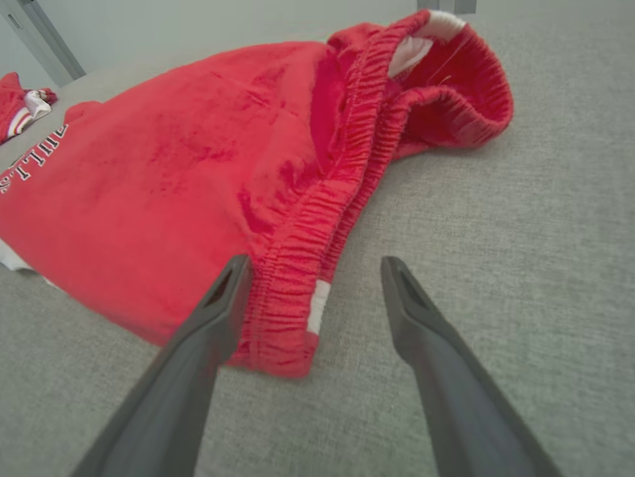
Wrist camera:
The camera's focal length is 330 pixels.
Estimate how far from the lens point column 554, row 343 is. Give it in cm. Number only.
10
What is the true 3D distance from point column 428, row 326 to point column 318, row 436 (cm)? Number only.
6
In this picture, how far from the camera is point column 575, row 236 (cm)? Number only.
12
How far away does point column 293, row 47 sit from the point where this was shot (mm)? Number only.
175
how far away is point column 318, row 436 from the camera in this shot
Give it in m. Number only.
0.11
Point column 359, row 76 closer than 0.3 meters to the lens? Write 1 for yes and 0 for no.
1
